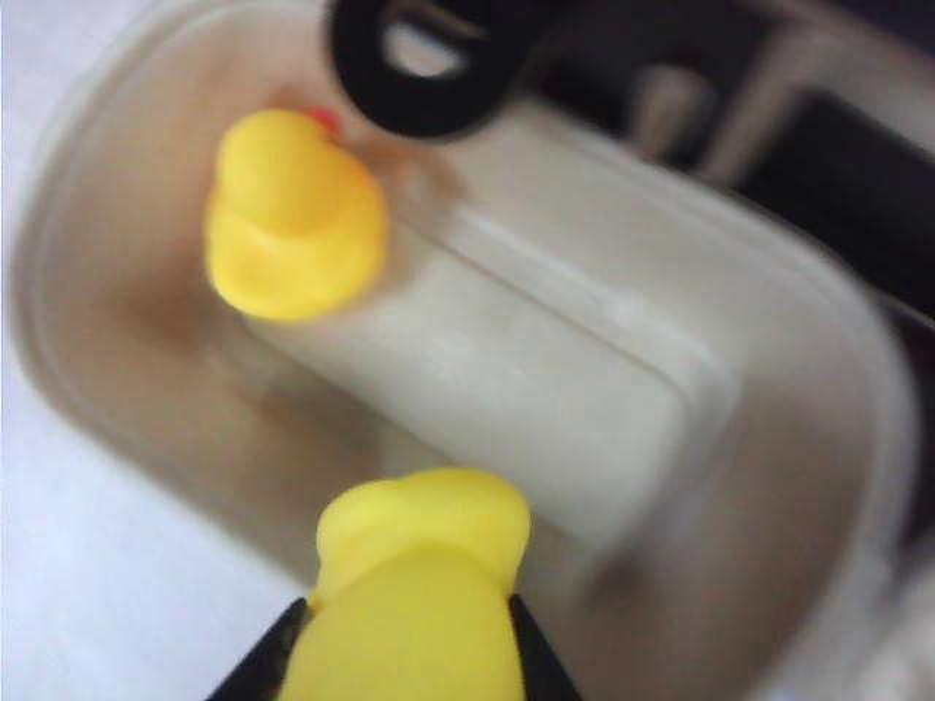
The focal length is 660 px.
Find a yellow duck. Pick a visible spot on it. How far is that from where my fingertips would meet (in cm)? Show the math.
Where the fingertips would meet: at (413, 606), depth ≈ 9.6 cm
Yellow duck: at (297, 211), depth ≈ 15.1 cm
Ahead = object depth - fingertip depth = 15.1 - 9.6 = 5.5 cm
Right of the fingertips ≈ -3.1 cm
Down from the fingertips ≈ -6.8 cm
Distance = √(ahead² + right² + down²) = √(5.5² + (-3.1)² + (-6.8)²) = 9.3 cm
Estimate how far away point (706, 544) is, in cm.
16.5
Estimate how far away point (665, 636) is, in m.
0.152
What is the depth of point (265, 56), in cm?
15.3
